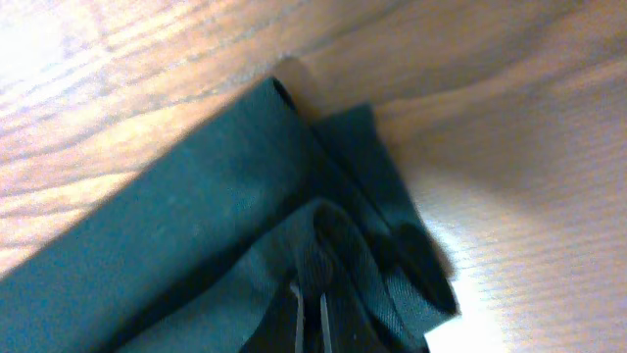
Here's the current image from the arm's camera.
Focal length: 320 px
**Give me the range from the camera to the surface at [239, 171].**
0.141m

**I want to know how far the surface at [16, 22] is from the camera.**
0.159m

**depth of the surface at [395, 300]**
0.133m

